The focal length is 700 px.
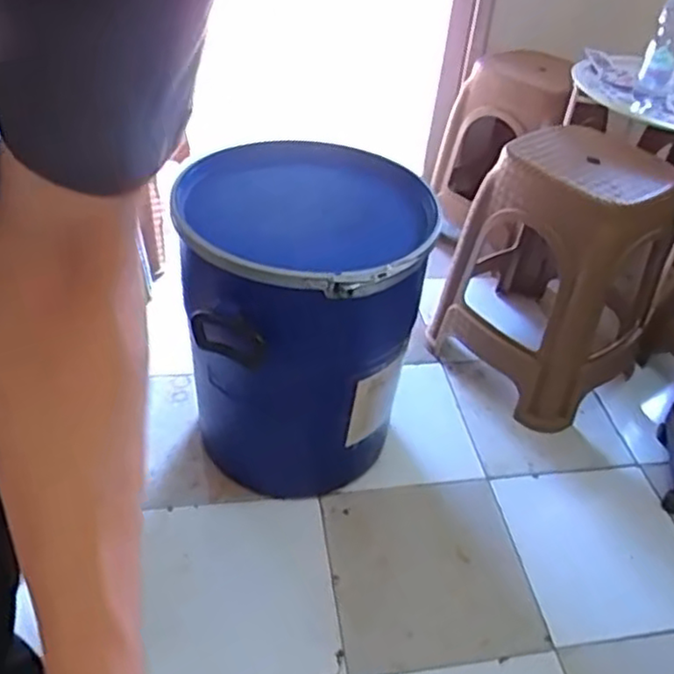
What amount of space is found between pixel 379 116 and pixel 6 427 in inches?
64.82

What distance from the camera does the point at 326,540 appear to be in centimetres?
107.8

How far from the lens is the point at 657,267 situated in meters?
1.296

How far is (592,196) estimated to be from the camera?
1055 mm

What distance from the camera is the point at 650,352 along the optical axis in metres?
1.382

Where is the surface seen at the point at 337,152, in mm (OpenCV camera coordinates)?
(2, -285, 1060)

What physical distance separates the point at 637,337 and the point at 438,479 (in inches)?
20.09

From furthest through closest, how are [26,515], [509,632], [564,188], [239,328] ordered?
[564,188] > [509,632] > [239,328] > [26,515]

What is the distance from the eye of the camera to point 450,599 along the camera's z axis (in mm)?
1014

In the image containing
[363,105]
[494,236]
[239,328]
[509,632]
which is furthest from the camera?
[363,105]

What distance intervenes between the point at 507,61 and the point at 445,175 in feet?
1.034

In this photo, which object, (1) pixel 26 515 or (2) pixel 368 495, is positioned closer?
(1) pixel 26 515

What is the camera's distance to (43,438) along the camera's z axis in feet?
1.042

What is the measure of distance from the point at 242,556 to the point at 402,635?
254mm

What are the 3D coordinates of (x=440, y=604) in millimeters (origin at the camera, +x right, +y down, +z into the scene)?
(149, 381, 1008)

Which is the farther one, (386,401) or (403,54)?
(403,54)

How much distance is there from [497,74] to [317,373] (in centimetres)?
101.7

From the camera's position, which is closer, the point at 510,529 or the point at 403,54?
the point at 510,529

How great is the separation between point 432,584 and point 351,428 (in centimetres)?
25.8

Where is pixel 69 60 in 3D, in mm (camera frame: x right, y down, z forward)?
(-100, -104, 261)

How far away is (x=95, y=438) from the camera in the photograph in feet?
1.054

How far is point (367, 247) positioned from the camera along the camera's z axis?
100.4 centimetres

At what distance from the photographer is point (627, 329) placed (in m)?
1.361
